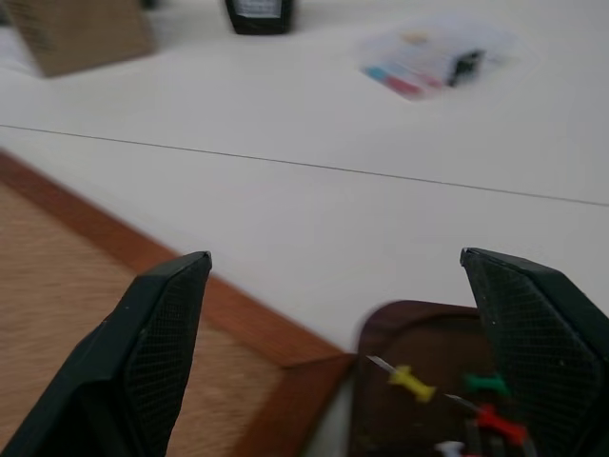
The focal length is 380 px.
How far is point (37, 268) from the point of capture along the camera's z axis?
0.170m

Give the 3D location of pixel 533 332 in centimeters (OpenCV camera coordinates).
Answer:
(4.5, 2.0, 7.2)

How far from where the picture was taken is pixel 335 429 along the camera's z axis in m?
0.127

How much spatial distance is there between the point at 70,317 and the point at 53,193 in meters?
0.090

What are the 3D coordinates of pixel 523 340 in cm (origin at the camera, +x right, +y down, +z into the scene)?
(4.6, 2.3, 7.5)

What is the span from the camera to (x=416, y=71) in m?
0.300

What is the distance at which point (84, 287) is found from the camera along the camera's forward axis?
0.163 meters

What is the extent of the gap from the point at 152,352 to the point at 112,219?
5.97 inches

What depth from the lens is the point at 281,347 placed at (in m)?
0.143

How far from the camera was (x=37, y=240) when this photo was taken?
18.1 centimetres

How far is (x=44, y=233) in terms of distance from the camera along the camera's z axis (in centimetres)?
18.4

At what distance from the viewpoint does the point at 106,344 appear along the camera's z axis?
60 mm

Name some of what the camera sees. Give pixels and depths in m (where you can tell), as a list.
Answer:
- pushpins (496, 422)
- tray (423, 382): 0.132 m

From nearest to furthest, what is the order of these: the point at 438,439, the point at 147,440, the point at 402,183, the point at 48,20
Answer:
1. the point at 147,440
2. the point at 438,439
3. the point at 402,183
4. the point at 48,20

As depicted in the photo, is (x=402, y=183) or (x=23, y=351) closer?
(x=23, y=351)

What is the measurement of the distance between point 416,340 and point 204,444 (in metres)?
0.083

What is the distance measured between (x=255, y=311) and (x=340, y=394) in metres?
0.046

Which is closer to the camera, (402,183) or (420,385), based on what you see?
(420,385)
